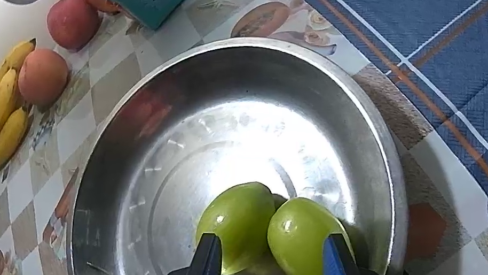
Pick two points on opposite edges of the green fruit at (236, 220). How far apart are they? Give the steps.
Physical size: about 3.9 cm
Endpoints: (217, 197), (264, 254)
Size in pixels = sqrt((264 - 217)^2 + (254 - 197)^2) = 74 px
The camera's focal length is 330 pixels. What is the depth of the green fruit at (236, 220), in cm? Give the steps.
Depth = focal length * physical size / size in pixels = 330 * 3.9 / 74 = 17.4 cm
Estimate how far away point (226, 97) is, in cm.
22.9
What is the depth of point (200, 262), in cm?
10.1
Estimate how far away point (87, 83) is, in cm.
32.8
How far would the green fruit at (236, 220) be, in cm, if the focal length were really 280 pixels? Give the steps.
Depth = focal length * physical size / size in pixels = 280 * 3.9 / 74 = 14.8 cm
